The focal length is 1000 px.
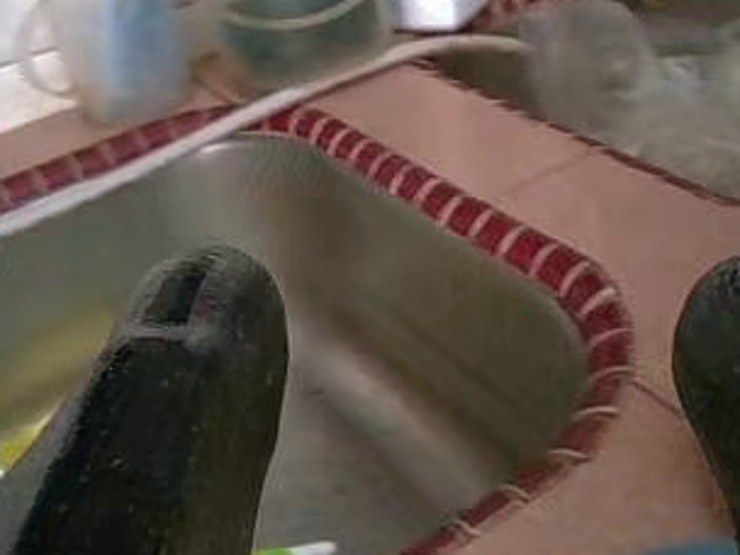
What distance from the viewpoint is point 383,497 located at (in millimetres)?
494

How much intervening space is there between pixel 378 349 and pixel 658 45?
1.066 feet

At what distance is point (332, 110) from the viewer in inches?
20.48

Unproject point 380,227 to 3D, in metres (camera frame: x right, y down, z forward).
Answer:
(0.006, -0.025, 0.474)

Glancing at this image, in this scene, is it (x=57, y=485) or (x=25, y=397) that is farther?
(x=25, y=397)

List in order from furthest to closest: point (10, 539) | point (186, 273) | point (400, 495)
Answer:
point (400, 495) → point (186, 273) → point (10, 539)

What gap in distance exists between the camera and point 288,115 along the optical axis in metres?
0.53

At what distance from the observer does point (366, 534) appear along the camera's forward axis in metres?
0.48

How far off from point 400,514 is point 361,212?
150mm

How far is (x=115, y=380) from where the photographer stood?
0.251ft

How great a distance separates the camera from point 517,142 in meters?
0.46

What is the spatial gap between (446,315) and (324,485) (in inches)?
4.84

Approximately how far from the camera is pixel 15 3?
1.792 feet

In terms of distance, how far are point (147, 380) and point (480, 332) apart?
35.9cm

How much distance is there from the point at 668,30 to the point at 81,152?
1.380 feet

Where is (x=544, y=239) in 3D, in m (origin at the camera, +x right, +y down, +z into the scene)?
(0.070, -0.016, 0.387)

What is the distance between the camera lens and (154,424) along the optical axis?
0.07 metres

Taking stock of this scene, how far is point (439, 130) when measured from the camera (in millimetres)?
482

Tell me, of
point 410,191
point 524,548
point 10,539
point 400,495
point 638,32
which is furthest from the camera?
point 638,32

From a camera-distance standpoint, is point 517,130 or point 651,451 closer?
point 651,451

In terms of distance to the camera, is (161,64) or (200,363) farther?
(161,64)

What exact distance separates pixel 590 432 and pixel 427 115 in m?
0.24

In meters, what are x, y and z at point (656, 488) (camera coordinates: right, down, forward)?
(0.081, 0.059, 0.274)
